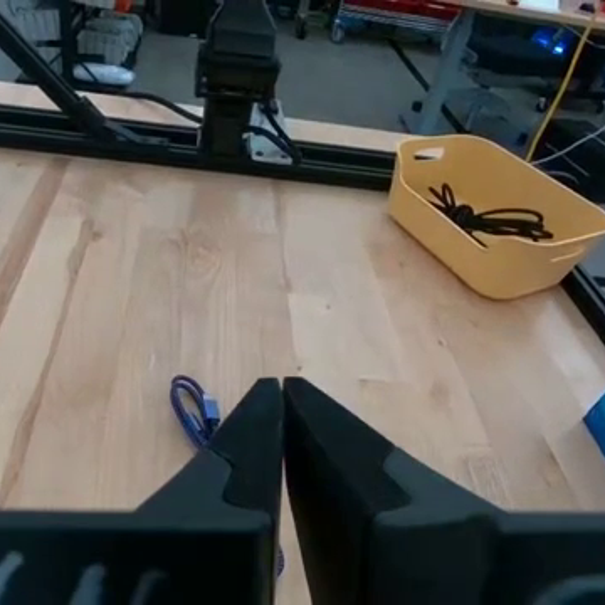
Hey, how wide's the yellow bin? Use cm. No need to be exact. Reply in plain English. Maybe 20 cm.
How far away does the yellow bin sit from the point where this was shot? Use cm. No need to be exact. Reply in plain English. Roughly 49 cm from the viewpoint.
